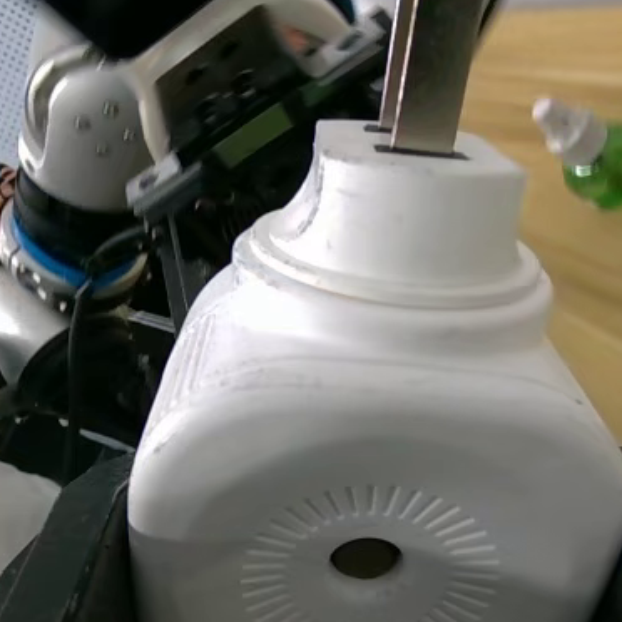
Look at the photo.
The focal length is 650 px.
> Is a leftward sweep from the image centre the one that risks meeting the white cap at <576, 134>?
no
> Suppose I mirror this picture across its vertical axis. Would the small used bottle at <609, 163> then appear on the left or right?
left
